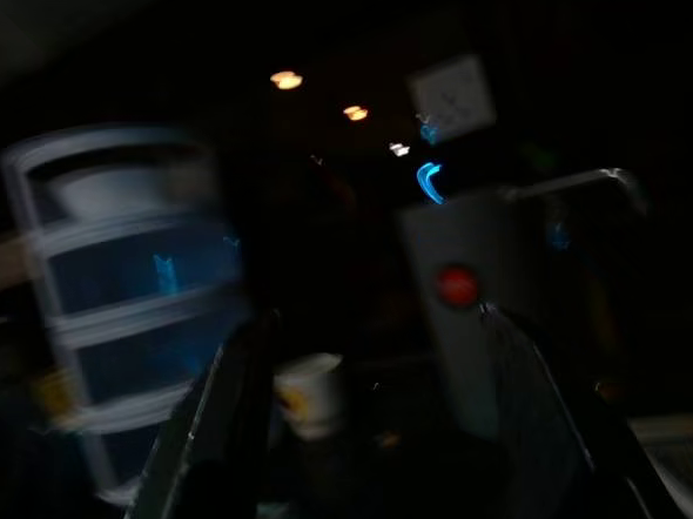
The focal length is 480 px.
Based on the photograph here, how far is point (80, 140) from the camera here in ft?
1.608

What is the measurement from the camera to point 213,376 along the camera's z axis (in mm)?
77

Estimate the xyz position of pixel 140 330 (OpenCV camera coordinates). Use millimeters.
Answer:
(-221, 75, 505)

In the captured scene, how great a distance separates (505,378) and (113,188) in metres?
0.525

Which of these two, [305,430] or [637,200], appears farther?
[305,430]

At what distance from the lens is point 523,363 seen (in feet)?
0.281

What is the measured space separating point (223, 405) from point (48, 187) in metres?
0.548

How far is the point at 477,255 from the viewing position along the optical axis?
43.5cm

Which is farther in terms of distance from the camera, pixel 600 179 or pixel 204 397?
pixel 600 179

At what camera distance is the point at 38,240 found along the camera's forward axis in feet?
1.640

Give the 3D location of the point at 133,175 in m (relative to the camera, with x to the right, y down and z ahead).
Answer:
(-0.242, -0.096, 0.531)

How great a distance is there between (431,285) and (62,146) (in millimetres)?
406

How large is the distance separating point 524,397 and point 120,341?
503 millimetres

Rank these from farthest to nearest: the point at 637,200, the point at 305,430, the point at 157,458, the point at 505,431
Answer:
1. the point at 305,430
2. the point at 637,200
3. the point at 505,431
4. the point at 157,458

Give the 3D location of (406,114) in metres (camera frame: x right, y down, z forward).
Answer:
(0.075, -0.183, 0.587)

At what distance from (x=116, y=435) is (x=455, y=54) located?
563 mm

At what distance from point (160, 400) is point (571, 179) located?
1.510 feet

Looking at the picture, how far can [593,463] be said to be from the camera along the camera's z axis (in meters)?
0.064

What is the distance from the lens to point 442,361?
1.580 ft

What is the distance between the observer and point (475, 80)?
54.6cm

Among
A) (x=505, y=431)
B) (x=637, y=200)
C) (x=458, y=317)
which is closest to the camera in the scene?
(x=505, y=431)

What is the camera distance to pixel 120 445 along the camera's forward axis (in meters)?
0.495

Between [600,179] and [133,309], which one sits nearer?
[600,179]
